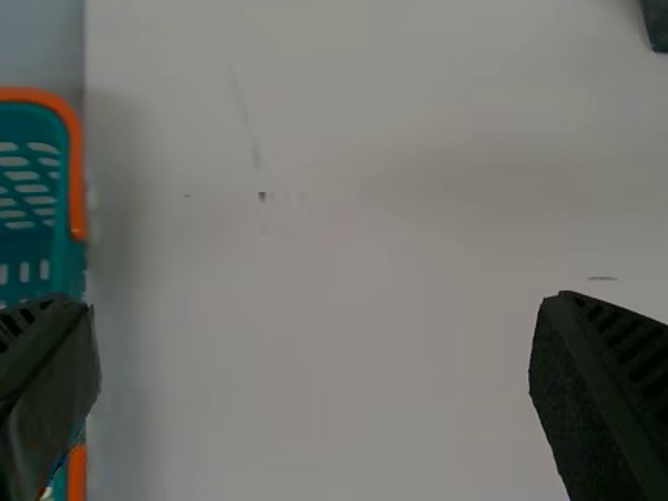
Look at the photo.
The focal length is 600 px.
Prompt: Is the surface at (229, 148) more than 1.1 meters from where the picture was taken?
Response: No

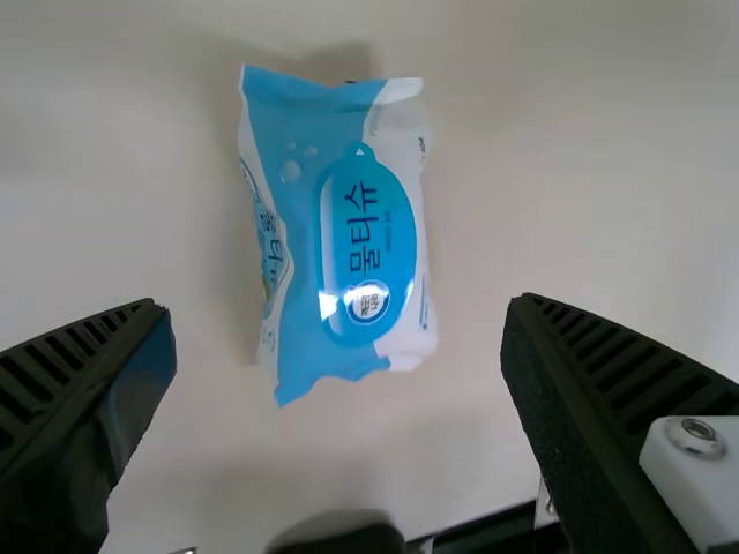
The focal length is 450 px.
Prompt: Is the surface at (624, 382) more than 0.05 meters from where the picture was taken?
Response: Yes

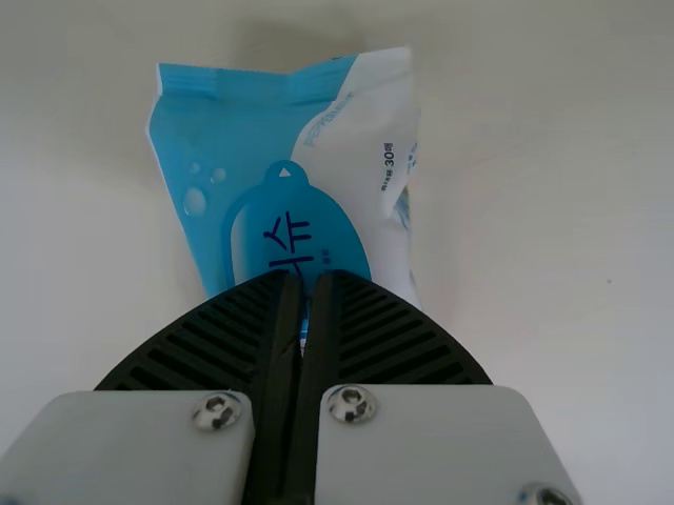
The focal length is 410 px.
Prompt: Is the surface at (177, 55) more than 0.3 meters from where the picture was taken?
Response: No

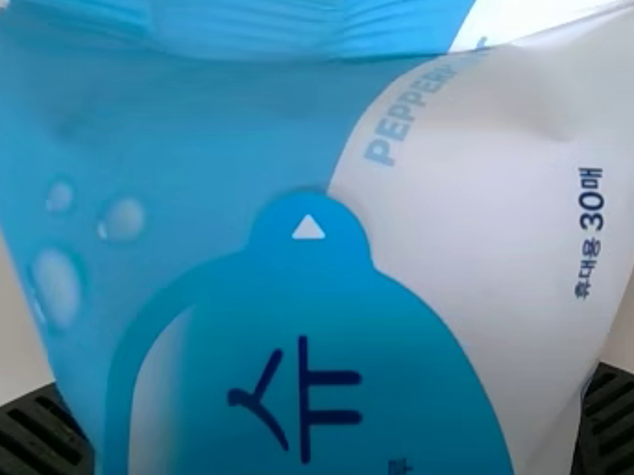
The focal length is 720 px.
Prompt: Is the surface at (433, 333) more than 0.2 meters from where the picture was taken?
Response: No

